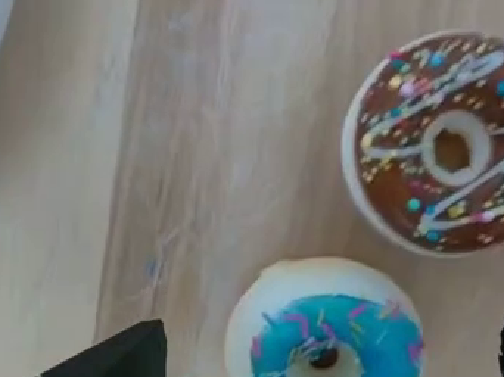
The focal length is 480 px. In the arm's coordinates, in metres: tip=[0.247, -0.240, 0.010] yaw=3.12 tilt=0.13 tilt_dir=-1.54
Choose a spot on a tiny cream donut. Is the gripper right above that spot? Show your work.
Tiny cream donut: pixel (326, 357)
Going straight down, the gripper lands at: (329, 327)
Gap right in the picture: about 0.000 m
Gap up in the picture: about -0.007 m
Picture right, in the arm's axes = (cos(yaw), sin(yaw)) = (cos(3.12), sin(3.12)) = (-1.000, 0.022)
Picture up, in the arm's axes = (-sin(yaw), cos(yaw)) = (-0.022, -1.000)
Move = gap right * picture right + gap up * picture up = 0.000 * (-1.000, 0.022) + (-0.007) * (-0.022, -1.000) = (0.000, 0.007) m
Goal = tip + move = (0.247, -0.240) + (0.000, 0.007) = (0.247, -0.233) m
Distance to move = sqrt(0.000^2 + 0.007^2) = 0.007 m
Lined up (within 0.02 m)? 0.007 < 0.02, so yes
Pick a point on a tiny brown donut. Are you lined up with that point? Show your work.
Tiny brown donut: pixel (456, 143)
Going straight down, the gripper lands at: (329, 327)
Gap right in the picture: about 0.027 m
Gap up in the picture: about 0.042 m
Picture right, in the arm's axes = (cos(yaw), sin(yaw)) = (cos(3.12), sin(3.12)) = (-1.000, 0.022)
Picture up, in the arm's axes = (-sin(yaw), cos(yaw)) = (-0.022, -1.000)
Move = gap right * picture right + gap up * picture up = 0.027 * (-1.000, 0.022) + 0.042 * (-0.022, -1.000) = (-0.028, -0.041) m
Goal = tip + move = (0.247, -0.240) + (-0.028, -0.041) = (0.219, -0.281) m
Distance to move = sqrt((-0.028)^2 + (-0.041)^2) = 0.050 m
Lined up (within 0.02 m)? 0.050 >= 0.02, so no
